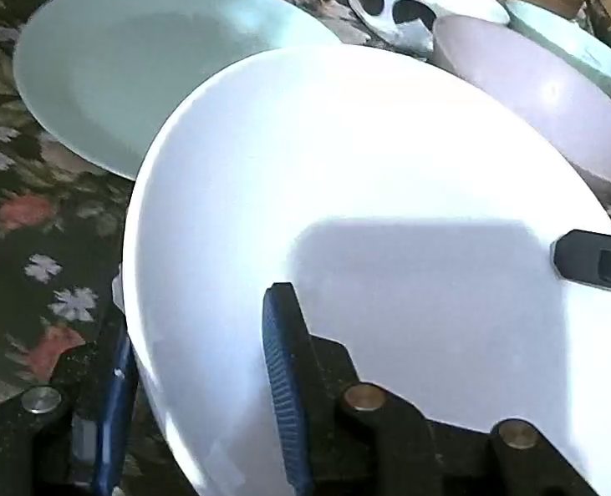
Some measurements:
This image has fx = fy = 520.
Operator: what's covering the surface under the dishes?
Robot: A dark cloth with a floral print covers it.
Operator: Can you tell if point [187, 261] is closer to the camera than point [304, 68]?
Robot: yes
Operator: how far away is the white plate at pixel [382, 218] from the camera in this shot
Robot: The camera sees the white plate at pixel [382, 218] at a depth of 17.3 cm.
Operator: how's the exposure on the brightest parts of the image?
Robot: Overexposed, close to blown out.
Operator: Which one is more in the foreground, point [436, 174] or point [202, 278]?
Robot: Of point [436, 174] and point [202, 278], the lower depth value goes to point [202, 278].
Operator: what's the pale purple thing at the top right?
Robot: It looks like a pale purple bowl or dish.
Operator: What is the direct line distance between the white plate at pixel [382, 218] and point [498, 251]?
Robot: The real-world distance between the white plate at pixel [382, 218] and point [498, 251] is approximately 5.0 cm.
